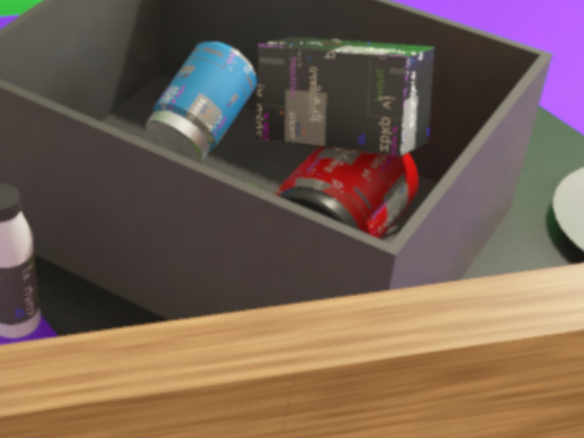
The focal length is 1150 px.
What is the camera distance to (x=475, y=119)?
105.4 cm

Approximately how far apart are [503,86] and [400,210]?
15.8 cm

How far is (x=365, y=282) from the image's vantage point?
813mm

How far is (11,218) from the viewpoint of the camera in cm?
85.4

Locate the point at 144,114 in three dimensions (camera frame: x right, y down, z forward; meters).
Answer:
(-0.149, -0.106, 1.163)

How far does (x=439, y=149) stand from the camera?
3.585 ft

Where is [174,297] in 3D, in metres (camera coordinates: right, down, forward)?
(-0.096, 0.064, 0.934)

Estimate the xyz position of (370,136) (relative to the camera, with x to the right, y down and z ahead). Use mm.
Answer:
(60, -63, 900)

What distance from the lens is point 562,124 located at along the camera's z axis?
3.962ft

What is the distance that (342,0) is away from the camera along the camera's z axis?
41.51 inches

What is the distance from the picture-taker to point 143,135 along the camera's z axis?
1.138 metres

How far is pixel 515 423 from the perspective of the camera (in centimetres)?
28.2

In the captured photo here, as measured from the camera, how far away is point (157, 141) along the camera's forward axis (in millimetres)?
1023

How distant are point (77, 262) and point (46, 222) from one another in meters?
0.043
